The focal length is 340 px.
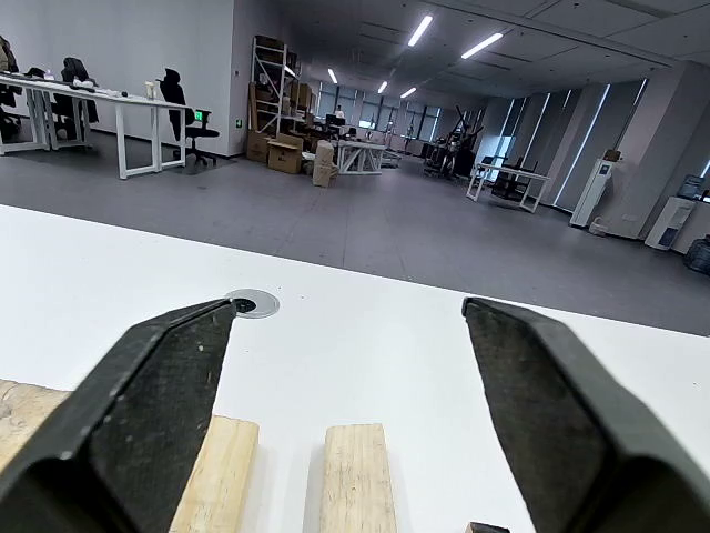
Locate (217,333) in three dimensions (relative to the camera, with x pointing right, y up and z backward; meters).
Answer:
(-0.035, -0.012, -0.088)

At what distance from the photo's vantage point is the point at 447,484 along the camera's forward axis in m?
0.21

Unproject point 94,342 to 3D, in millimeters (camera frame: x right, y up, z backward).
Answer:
(-200, -43, -263)

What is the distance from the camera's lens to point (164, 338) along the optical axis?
6.6 centimetres

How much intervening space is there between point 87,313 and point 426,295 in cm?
36.4

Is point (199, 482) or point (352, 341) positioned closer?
point (199, 482)

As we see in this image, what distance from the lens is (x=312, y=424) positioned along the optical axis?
233 mm

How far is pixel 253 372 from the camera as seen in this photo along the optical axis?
0.871ft

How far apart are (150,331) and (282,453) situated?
171 millimetres

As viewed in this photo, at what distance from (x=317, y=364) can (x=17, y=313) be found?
0.816ft

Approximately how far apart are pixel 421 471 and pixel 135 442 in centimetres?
20.1

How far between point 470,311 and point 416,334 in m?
0.27

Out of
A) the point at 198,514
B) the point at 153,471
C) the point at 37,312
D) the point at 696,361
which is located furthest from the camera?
the point at 696,361

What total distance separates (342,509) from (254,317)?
204 mm

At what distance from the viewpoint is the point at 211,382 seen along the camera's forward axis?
8.5cm

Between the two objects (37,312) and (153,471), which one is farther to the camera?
(37,312)

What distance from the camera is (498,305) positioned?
0.09 m

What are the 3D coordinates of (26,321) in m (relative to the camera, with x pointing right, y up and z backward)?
(-0.260, -0.027, -0.267)

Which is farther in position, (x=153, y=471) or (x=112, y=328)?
(x=112, y=328)

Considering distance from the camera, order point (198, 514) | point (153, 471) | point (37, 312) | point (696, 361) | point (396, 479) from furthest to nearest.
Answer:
point (696, 361)
point (37, 312)
point (396, 479)
point (198, 514)
point (153, 471)

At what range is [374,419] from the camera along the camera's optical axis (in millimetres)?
247

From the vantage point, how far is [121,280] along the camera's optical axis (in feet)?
1.13

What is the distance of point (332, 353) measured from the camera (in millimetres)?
306
